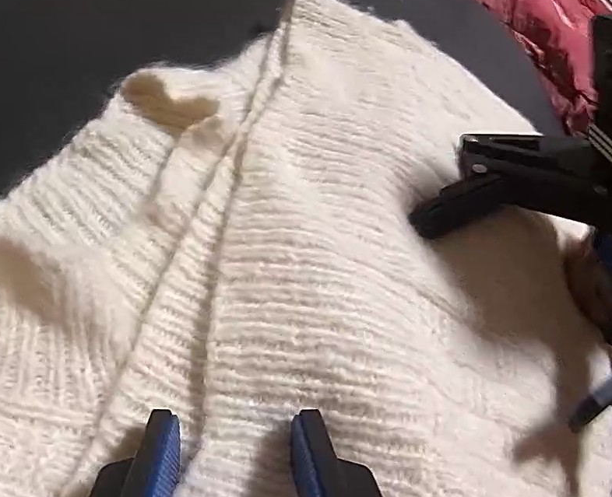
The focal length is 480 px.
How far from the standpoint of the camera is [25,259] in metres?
0.125

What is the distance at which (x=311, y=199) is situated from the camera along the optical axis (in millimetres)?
173

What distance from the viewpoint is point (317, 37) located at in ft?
0.823

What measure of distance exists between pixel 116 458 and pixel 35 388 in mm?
31

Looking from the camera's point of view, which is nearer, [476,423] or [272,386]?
[272,386]

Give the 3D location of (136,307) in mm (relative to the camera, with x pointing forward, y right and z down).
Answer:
(131, -49, 17)

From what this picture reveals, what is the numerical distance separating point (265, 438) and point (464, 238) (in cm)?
13.0

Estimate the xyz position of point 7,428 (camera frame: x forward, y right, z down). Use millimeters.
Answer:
(103, -78, 47)

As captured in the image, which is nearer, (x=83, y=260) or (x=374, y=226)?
(x=83, y=260)

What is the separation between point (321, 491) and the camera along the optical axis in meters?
0.085

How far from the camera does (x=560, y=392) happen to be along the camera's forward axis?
7.31 inches

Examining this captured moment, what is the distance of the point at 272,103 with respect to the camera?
20.1 centimetres

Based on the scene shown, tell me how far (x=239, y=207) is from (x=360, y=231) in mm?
46

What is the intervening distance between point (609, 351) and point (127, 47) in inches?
11.86

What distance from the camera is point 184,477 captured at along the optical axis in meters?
0.110

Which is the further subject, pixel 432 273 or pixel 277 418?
pixel 432 273

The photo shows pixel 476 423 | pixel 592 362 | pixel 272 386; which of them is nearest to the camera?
pixel 272 386

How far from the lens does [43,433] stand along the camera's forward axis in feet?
0.344

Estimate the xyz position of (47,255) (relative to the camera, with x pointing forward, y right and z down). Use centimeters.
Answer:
(12.6, -7.5, 0.1)

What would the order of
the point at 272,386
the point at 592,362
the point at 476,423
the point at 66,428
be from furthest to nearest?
the point at 592,362
the point at 476,423
the point at 272,386
the point at 66,428

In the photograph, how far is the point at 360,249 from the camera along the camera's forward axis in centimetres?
16.9
